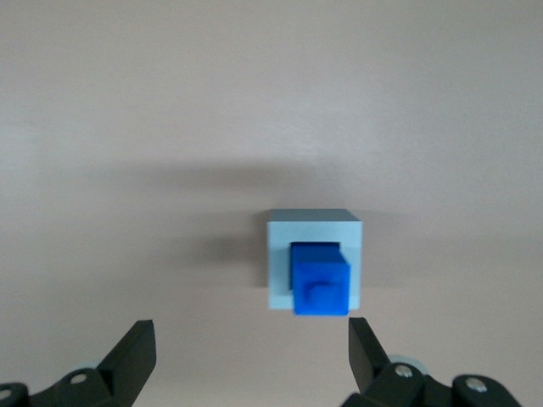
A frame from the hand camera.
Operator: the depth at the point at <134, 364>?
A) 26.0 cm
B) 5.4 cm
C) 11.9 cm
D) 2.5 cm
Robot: C
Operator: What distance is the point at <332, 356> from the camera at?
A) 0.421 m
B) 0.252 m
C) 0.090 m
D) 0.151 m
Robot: A
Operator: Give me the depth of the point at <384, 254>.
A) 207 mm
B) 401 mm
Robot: B
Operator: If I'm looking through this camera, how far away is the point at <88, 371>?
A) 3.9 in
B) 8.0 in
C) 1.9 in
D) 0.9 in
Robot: A
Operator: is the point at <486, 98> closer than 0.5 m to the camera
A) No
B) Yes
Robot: B
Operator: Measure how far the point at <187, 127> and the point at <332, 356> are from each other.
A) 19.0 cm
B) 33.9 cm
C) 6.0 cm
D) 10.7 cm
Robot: B
